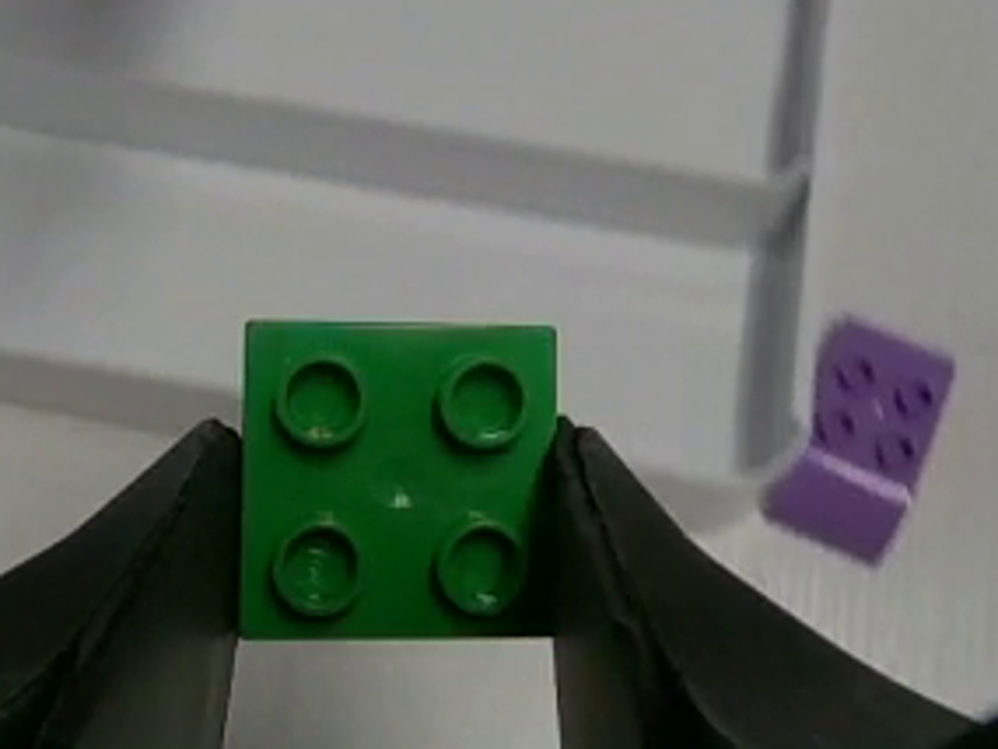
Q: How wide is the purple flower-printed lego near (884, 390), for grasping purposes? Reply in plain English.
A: That'd be about 29 millimetres.
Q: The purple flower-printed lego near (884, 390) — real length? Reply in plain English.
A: About 57 millimetres, I think.
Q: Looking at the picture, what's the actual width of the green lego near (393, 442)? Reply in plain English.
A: Looks like 28 millimetres.
